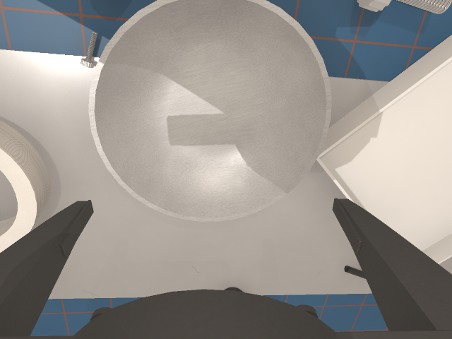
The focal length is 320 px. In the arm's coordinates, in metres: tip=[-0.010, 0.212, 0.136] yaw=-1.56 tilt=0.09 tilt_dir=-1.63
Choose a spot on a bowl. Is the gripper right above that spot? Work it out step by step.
Bowl: pixel (210, 106)
Where the gripper would land: (202, 119)
Gap right in the image ~ 0.004 m
Gap up in the image ~ 0.008 m
Image right, in the arm's axes = (cos(yaw), sin(yaw)) = (cos(-1.56), sin(-1.56)) = (0.011, -1.000)
Image up, in the arm's axes = (-sin(yaw), cos(yaw)) = (1.000, 0.011)
Move = gap right * image right + gap up * image up = 0.004 * (0.011, -1.000) + 0.008 * (1.000, 0.011) = (0.008, -0.004) m
Target = tip + move = (-0.010, 0.212) + (0.008, -0.004) = (-0.002, 0.208) m
Distance to move = sqrt(0.008**2 + (-0.004)**2) = 0.009 m
Lined up (within 0.02 m)? 0.009 < 0.02, so yes
